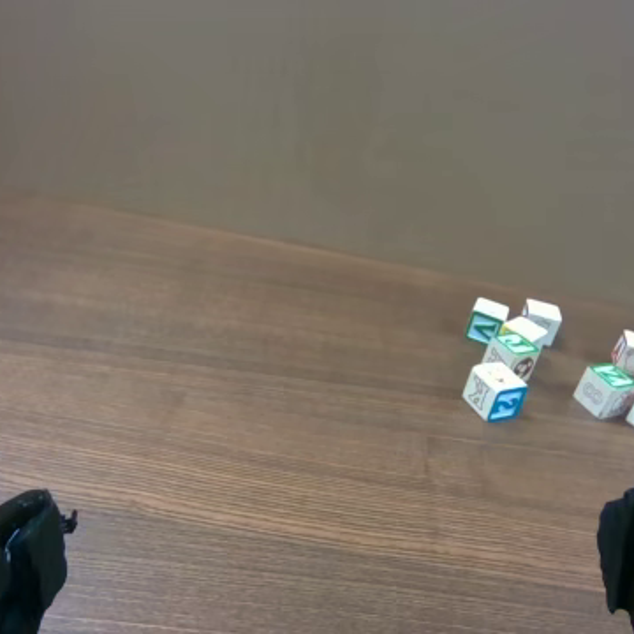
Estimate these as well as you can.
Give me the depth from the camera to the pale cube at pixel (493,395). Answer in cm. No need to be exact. 40 cm
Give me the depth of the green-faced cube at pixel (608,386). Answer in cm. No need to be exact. 44 cm
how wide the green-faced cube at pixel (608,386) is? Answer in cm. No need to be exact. 4 cm
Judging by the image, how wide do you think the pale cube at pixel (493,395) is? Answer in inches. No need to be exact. 2 in
